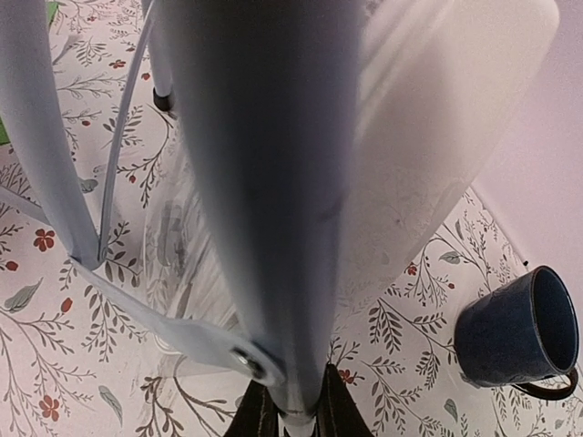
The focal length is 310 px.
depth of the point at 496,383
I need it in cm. Measured from the camera, the point at 496,383 is 19.0 cm away.
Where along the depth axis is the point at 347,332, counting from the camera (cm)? The distance from the camera to the point at 347,332 is 20.2 cm.
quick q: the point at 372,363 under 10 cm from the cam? no
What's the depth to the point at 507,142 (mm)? The range from the camera to the point at 507,142 is 325 mm.
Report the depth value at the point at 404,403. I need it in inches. Relative to the camera, the point at 404,403 sits at a depth of 7.3 in.
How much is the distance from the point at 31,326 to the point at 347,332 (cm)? The estimated distance from the point at 347,332 to the point at 31,326 is 20.5 cm.
